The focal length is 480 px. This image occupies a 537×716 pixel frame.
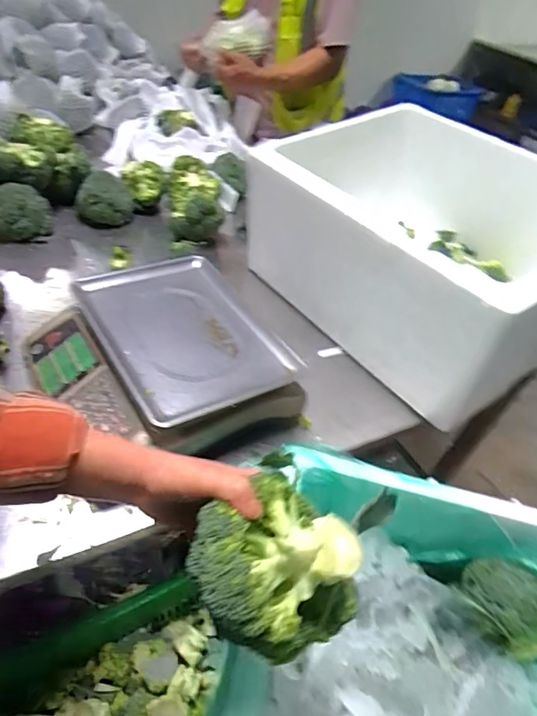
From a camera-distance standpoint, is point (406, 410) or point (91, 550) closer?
point (91, 550)

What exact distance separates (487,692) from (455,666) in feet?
0.138

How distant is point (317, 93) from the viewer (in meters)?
1.414

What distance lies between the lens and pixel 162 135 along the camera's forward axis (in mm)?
1365

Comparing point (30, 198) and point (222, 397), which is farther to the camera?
point (30, 198)

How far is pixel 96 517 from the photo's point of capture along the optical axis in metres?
0.585

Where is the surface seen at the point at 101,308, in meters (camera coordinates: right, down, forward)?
(-0.259, -0.075, 0.727)

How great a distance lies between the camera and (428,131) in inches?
38.64

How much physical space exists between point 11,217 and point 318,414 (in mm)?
729

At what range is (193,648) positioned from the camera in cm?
71.8

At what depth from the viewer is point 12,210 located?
3.095 feet

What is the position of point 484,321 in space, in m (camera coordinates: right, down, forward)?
(0.272, -0.045, 0.625)

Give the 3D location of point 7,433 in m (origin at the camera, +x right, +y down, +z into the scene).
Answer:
(-0.202, 0.059, 0.353)

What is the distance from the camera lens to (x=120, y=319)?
2.366 ft

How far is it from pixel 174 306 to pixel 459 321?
1.387 ft

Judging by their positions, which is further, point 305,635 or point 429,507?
point 429,507

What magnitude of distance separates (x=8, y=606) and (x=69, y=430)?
85.5 cm

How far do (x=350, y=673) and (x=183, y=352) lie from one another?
469 millimetres

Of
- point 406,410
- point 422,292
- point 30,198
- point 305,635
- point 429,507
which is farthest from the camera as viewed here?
point 30,198

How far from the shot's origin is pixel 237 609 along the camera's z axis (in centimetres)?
31.1

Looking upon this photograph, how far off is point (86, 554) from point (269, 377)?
327 millimetres

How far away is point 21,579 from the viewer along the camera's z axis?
0.542 metres

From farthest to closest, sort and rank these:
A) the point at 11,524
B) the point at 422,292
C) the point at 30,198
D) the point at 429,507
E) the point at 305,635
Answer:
1. the point at 30,198
2. the point at 422,292
3. the point at 429,507
4. the point at 11,524
5. the point at 305,635
